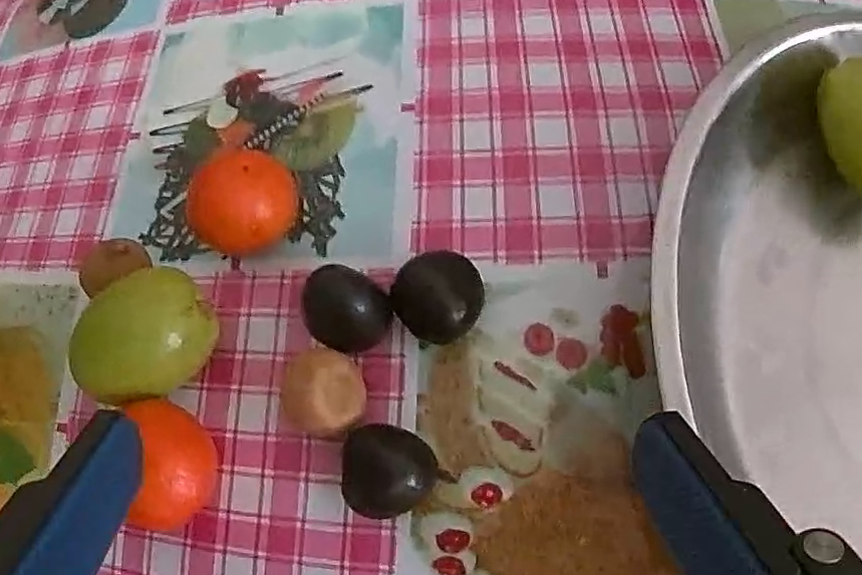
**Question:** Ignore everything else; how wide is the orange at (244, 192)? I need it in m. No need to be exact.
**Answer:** 0.04 m

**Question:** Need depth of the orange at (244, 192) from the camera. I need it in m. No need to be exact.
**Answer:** 0.19 m

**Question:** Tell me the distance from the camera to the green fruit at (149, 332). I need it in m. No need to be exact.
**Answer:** 0.17 m

